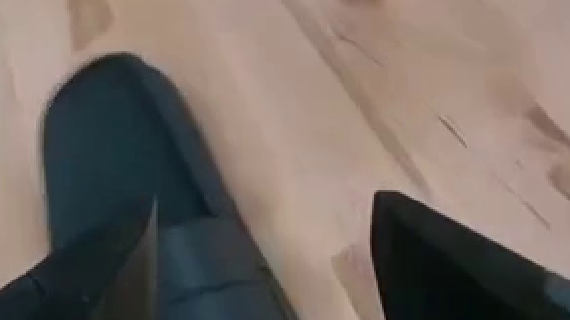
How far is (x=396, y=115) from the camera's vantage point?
24.4 cm

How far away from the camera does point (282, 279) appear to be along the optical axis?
0.800 ft

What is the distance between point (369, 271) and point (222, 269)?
0.180 ft

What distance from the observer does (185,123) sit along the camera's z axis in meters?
0.269

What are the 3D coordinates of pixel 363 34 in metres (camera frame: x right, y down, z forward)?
(0.031, -0.052, 0.264)

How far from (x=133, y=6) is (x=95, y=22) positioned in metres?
0.029

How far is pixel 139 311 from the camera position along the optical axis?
89 mm

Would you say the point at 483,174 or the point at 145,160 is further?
the point at 145,160

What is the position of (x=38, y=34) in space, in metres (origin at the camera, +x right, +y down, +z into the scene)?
(-0.155, -0.079, 0.386)

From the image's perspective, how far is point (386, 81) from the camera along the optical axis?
0.823 feet

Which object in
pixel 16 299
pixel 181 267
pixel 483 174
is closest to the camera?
pixel 16 299

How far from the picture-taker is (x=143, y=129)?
0.873 feet

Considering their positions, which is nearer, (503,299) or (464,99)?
(503,299)

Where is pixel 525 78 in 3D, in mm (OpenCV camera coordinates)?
(81, -28, 225)

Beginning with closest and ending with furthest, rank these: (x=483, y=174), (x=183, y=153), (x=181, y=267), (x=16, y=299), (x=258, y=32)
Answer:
(x=16, y=299)
(x=181, y=267)
(x=483, y=174)
(x=183, y=153)
(x=258, y=32)

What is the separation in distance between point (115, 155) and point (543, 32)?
6.70 inches

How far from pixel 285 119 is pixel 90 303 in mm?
204

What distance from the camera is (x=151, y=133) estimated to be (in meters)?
0.263

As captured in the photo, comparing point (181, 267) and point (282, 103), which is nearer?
point (181, 267)

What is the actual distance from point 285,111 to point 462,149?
0.246ft

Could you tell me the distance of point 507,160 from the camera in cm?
21.9

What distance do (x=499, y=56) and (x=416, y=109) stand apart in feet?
0.111

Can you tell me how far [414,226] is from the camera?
0.305 ft
